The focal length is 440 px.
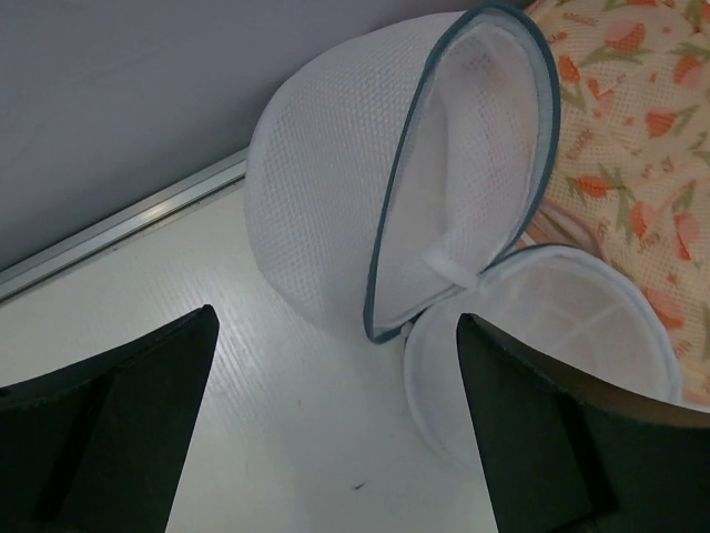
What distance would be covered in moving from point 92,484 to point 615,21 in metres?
0.363

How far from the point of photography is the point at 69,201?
0.287 m

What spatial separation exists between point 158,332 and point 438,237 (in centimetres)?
17.2

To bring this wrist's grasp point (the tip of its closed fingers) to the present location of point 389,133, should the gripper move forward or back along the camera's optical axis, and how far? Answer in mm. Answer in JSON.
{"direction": "forward", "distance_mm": 70}

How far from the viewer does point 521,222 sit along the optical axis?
0.876ft

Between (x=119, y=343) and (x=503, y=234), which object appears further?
(x=119, y=343)

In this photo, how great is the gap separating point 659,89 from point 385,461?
0.304 metres

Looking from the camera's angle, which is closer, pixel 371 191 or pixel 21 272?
pixel 371 191

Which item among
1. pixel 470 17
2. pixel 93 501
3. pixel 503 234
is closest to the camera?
pixel 93 501

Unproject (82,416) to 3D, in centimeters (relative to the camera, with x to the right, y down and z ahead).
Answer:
(-4.9, 2.7, 7.7)

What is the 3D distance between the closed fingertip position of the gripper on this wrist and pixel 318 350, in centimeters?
15.4

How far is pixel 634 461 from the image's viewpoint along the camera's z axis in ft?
0.184

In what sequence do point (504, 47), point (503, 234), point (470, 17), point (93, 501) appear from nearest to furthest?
point (93, 501), point (470, 17), point (504, 47), point (503, 234)

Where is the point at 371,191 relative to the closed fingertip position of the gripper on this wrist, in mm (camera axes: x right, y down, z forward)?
(15, -59, 80)

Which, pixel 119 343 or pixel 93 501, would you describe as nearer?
pixel 93 501

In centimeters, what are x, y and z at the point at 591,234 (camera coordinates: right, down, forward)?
(15.6, -2.3, 28.3)

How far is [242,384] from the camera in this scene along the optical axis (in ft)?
0.973

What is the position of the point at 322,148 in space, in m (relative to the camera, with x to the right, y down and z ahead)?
(-0.018, -0.070, 0.250)

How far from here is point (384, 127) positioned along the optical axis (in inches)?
8.73

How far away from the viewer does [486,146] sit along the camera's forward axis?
253mm

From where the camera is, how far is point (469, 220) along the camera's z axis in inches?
9.89

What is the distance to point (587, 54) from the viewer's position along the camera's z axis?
0.279 meters

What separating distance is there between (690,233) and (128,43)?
33.8 cm

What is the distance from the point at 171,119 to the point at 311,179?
0.300 ft

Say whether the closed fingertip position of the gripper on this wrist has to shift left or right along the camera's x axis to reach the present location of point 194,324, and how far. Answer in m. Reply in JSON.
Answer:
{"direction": "left", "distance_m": 0.042}

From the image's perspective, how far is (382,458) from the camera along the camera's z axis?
0.294 metres

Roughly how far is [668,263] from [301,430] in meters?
0.266
